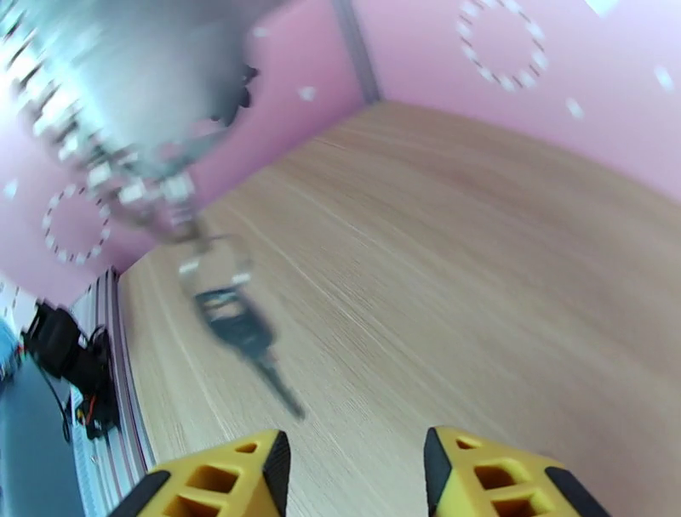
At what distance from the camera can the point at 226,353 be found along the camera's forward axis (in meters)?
0.379

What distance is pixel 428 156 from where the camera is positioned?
540mm

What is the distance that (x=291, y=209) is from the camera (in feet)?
1.789

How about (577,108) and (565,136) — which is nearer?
(577,108)

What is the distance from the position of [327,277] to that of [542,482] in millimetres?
369

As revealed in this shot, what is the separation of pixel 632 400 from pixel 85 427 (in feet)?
2.048

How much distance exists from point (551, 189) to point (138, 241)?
0.767 meters

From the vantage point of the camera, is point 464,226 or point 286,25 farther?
point 286,25

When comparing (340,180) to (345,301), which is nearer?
(345,301)

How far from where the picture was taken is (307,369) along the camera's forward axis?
0.338m

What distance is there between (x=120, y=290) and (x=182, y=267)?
0.166m

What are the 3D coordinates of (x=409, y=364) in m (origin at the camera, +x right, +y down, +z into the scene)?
(0.051, 0.086, 0.309)

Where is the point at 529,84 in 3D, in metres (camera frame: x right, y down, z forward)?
(0.282, -0.292, 0.458)

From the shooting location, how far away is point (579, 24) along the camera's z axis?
1.009ft

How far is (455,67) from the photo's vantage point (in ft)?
1.842

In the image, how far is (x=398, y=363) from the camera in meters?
0.314

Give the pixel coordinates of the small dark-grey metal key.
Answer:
(242, 328)

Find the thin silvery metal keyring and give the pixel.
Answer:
(242,278)

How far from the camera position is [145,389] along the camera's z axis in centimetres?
37.3
